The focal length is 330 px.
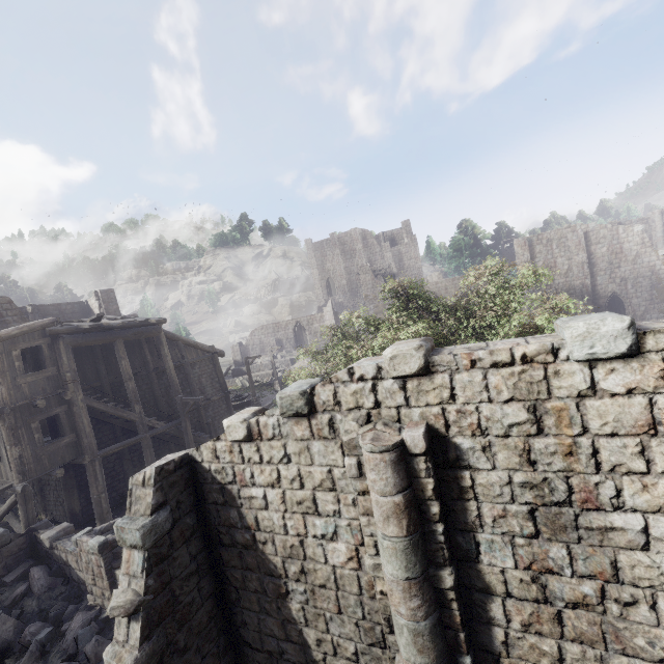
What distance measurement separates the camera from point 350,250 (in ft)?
208

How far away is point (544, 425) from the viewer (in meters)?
4.23

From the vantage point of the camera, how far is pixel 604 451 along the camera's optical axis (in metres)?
3.99

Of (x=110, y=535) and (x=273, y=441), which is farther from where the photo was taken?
(x=110, y=535)

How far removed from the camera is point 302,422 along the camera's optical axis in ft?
19.2

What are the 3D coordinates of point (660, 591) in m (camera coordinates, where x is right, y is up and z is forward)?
(3.88, -3.07, 3.92)

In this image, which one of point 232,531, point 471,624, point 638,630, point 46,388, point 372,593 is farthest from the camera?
point 46,388

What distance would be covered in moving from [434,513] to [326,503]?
6.55 feet

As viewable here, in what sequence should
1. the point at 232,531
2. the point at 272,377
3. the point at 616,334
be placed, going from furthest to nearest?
the point at 272,377, the point at 232,531, the point at 616,334

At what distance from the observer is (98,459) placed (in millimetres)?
14070

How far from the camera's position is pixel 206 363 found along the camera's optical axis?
896 inches

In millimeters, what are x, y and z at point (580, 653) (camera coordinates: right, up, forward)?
(3289, -4250, 4395)

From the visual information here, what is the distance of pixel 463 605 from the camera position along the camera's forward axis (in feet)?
16.3

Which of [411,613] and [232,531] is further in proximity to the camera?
[232,531]

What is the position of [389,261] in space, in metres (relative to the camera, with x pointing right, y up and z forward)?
(10.76, 13.08, 62.03)

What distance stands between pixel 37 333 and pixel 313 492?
13.9m

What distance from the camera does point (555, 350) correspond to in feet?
13.3

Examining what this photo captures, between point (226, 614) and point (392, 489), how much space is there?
19.6ft

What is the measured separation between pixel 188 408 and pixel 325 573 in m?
12.2

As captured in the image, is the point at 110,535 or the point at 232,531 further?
the point at 110,535

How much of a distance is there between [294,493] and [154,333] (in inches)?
568

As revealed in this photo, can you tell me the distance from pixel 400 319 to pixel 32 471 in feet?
47.8

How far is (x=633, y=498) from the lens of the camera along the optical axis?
392 centimetres
